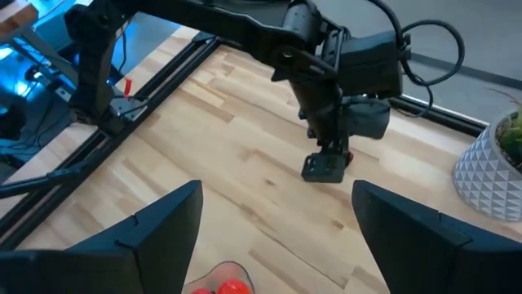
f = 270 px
What lateral correction lines the TCP up with the potted plant? Give it in inches. Round it.
right: 12
How much farther forward along the gripper's axis is the potted plant than the fingertips? Give it in inches. Round it. Digits only.
9
